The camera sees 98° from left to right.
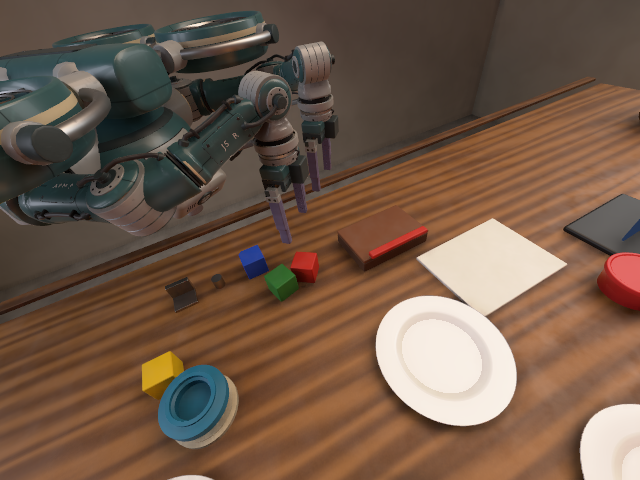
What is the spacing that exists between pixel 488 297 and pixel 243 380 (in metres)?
0.484

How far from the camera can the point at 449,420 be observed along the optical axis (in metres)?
0.405

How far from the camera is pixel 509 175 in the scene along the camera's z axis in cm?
82.7

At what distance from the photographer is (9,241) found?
1951 mm

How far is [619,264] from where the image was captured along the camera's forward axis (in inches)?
20.36

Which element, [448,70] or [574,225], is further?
[448,70]

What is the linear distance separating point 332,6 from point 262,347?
7.859ft

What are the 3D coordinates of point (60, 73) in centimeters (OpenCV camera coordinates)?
(-39.8, -25.5, 43.0)

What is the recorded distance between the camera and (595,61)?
7.200 ft

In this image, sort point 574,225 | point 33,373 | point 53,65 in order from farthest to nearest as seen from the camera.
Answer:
point 574,225 > point 33,373 > point 53,65

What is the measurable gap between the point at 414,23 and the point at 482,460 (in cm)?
295.3

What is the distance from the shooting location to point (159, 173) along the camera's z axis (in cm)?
33.5

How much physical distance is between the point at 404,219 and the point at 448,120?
3104 millimetres

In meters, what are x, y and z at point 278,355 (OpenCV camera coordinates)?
(-0.077, 0.214, 0.520)

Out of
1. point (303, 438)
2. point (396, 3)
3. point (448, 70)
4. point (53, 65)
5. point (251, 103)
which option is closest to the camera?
point (251, 103)

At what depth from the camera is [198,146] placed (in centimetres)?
34.6

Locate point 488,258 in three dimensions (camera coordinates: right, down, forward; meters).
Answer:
(0.367, 0.040, 0.611)

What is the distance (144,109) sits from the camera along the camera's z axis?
47.5cm

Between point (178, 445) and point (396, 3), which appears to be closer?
point (178, 445)

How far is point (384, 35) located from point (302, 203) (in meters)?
2.430

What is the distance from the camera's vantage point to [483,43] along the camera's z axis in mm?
2799

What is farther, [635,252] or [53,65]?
[635,252]

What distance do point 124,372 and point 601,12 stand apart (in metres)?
3.462
